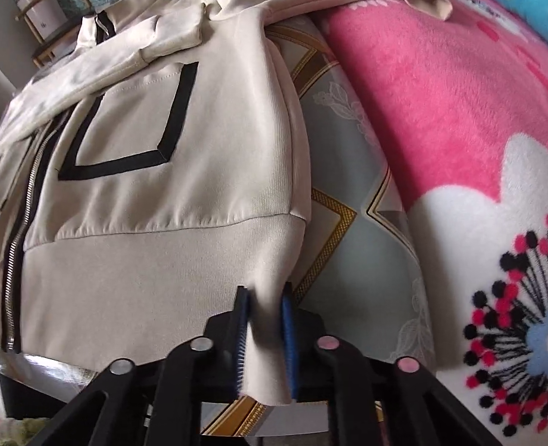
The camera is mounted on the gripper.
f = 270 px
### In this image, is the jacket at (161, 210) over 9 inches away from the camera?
no

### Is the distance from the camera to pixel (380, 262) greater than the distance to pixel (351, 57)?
no

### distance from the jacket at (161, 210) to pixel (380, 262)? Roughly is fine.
5 inches

